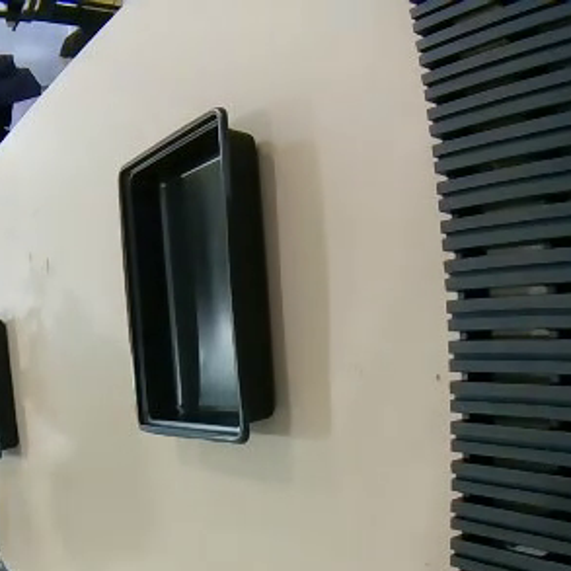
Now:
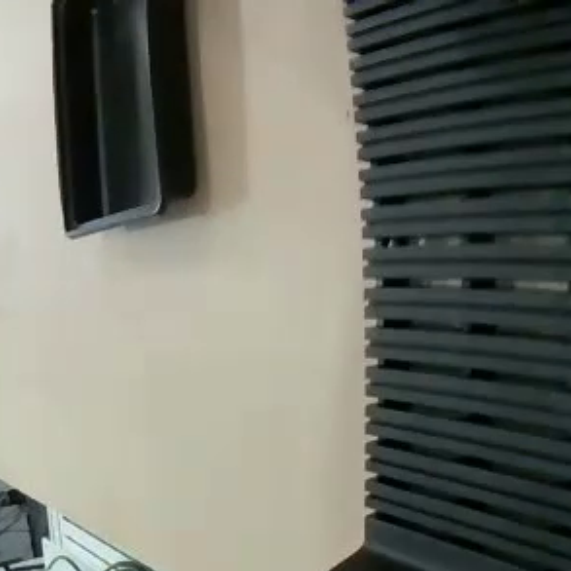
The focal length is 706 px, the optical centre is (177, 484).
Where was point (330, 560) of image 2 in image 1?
out of view
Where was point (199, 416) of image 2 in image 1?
out of view
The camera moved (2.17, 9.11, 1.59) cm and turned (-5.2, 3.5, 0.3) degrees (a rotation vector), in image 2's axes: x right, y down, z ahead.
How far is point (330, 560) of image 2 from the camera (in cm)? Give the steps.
Same point in image 1: out of view, so can't triangulate
Depth ≈ 35.5 cm
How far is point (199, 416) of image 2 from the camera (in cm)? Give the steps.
Same point in image 1: out of view, so can't triangulate
Depth ≈ 43.2 cm
